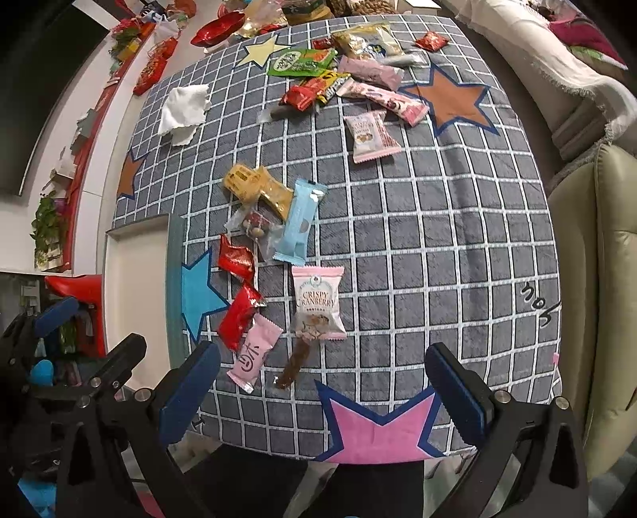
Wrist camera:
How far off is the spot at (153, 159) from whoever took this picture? 37.3 centimetres
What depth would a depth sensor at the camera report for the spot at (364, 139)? 26.4 centimetres
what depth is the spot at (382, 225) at 27.2 centimetres
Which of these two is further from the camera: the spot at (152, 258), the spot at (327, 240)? the spot at (152, 258)
